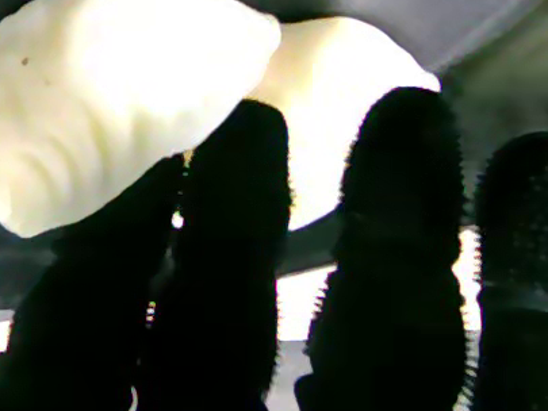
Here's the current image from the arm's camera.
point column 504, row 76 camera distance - 17.6 cm
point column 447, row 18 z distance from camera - 16.1 cm
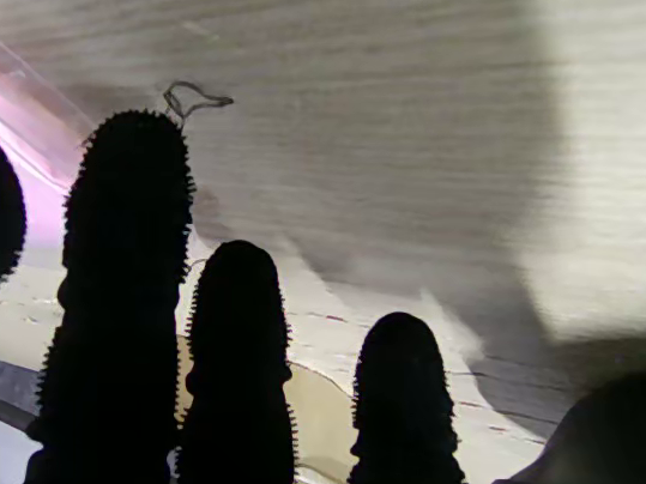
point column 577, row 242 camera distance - 11.8 cm
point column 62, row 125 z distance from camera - 12.5 cm
